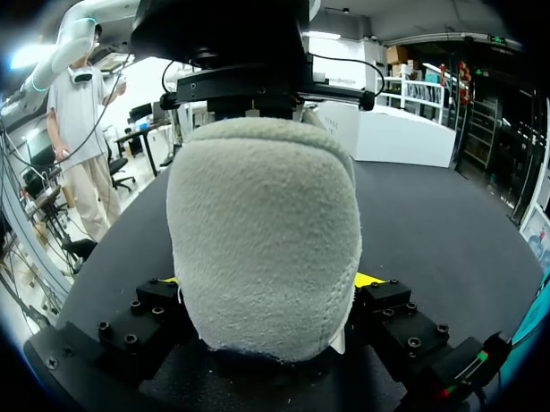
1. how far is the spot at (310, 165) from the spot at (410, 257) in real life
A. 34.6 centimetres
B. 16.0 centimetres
B
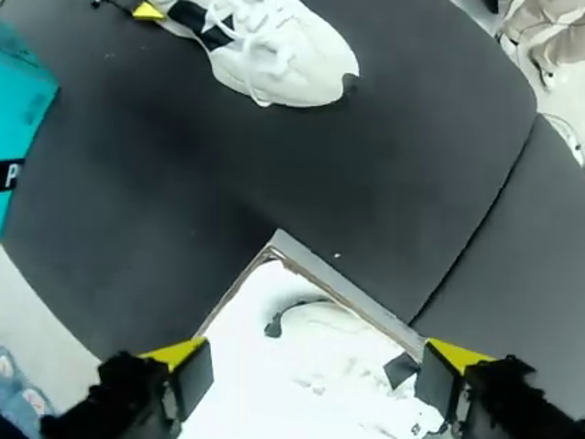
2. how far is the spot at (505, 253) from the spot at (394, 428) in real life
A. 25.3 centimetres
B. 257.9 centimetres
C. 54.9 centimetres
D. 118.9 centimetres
A
